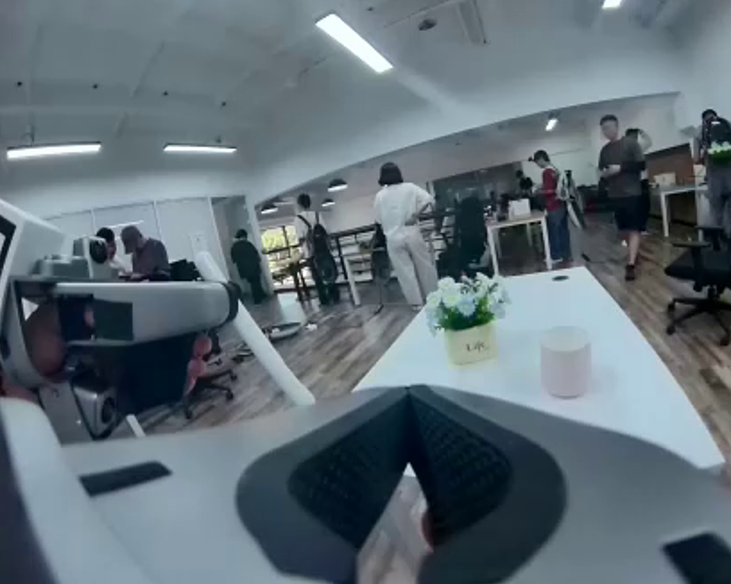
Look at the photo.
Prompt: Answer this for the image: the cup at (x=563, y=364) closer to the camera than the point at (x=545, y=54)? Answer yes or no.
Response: yes

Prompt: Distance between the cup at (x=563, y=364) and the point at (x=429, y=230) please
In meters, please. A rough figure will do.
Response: around 3.64 m

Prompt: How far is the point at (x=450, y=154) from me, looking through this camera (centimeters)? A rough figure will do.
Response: around 427 cm

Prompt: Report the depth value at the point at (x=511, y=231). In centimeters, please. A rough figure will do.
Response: around 422 cm

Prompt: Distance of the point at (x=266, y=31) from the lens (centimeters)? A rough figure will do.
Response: around 239 cm

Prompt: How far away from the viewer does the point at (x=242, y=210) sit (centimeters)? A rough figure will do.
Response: around 558 cm

